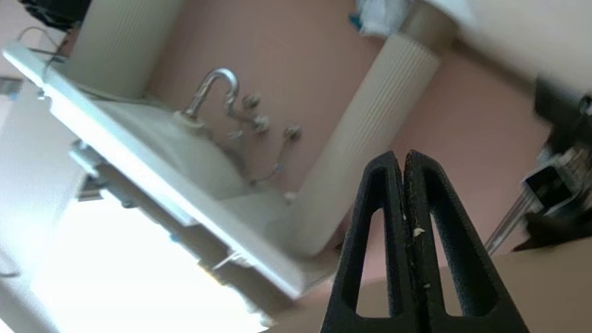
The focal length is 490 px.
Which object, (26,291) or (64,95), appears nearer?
(64,95)

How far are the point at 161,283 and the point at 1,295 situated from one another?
2.744 ft

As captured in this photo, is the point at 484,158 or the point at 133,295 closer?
the point at 484,158

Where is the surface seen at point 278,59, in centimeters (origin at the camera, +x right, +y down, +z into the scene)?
(-5.3, -37.3, 174.7)

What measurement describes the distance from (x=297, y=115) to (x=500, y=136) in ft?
2.265

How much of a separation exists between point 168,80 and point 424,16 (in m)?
1.081

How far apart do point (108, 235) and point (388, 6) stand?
4.914 feet

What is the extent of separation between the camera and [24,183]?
91.99 inches

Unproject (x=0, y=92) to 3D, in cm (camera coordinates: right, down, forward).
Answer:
(-132.1, -33.3, 240.7)

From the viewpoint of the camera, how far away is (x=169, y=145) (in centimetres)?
152.1

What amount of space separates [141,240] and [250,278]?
0.561 meters

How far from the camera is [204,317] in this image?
1.958 metres

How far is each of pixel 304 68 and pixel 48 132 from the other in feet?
4.050

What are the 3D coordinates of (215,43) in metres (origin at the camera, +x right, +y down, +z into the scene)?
(-0.282, -0.445, 1.843)

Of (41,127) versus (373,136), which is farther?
(41,127)

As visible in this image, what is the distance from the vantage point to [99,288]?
218.2cm

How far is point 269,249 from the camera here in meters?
1.256

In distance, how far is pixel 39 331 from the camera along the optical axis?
7.450 feet

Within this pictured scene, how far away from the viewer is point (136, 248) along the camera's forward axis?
2.087 metres

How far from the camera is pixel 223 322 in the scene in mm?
1918

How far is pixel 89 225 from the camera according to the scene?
219.3 cm
